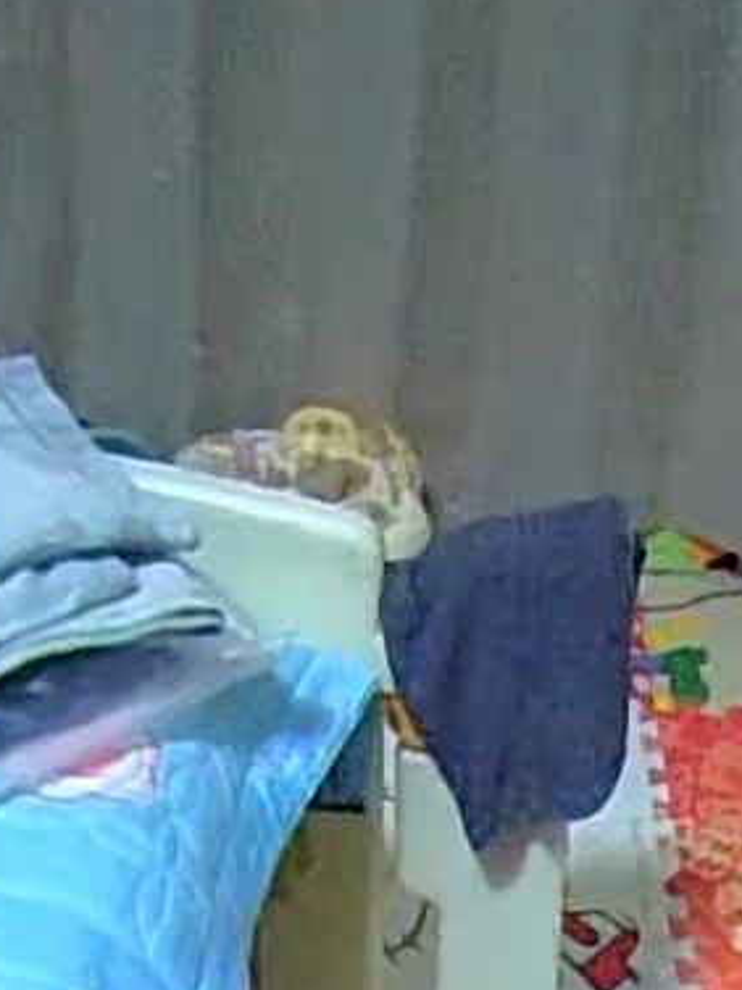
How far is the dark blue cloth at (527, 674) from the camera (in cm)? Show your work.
Edge pixels: (505, 514), (505, 847)
True size ~ 20.8 cm
Apparent size = 847 - 514 = 333 px
Focal length ~ 1600 px
Depth = focal length * true size / apparent size = 1600 * 20.8 / 333 = 99.9 cm
